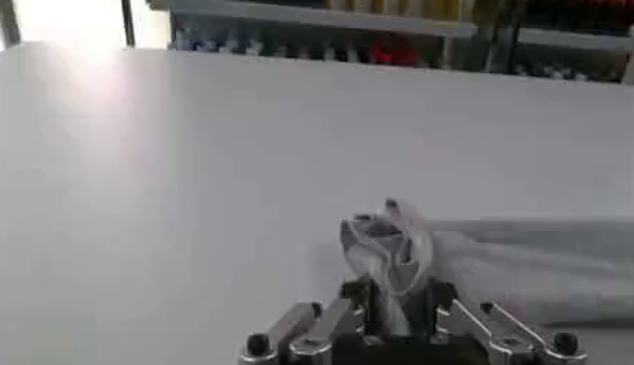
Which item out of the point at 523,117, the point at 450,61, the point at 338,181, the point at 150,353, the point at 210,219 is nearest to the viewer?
the point at 150,353

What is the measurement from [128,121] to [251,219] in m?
0.168

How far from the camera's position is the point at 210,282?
0.233 meters

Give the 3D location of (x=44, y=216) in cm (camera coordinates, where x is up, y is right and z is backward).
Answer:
(-1.9, -14.8, -27.1)

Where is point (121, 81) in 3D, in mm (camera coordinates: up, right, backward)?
(97, -184, -465)

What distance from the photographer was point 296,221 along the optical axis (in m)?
0.280

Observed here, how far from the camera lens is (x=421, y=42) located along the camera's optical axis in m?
1.506

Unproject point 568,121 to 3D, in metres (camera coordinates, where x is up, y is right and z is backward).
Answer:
(0.064, 0.268, -0.466)

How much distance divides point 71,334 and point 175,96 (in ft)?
0.920

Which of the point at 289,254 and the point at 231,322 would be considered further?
the point at 289,254

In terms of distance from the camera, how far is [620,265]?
233mm

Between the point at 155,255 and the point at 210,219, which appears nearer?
the point at 155,255

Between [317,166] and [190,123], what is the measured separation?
0.120 metres

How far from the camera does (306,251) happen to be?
0.843 ft

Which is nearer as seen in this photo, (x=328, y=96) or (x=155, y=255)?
(x=155, y=255)

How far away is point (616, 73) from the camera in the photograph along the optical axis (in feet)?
4.916

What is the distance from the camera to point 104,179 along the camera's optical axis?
0.309 metres

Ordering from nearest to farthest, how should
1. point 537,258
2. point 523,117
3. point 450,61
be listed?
point 537,258
point 523,117
point 450,61

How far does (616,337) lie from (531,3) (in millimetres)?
1344

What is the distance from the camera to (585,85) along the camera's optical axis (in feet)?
1.938

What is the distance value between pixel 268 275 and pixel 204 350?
51 mm

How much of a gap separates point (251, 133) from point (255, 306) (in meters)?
0.193

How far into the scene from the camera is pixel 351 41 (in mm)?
1504
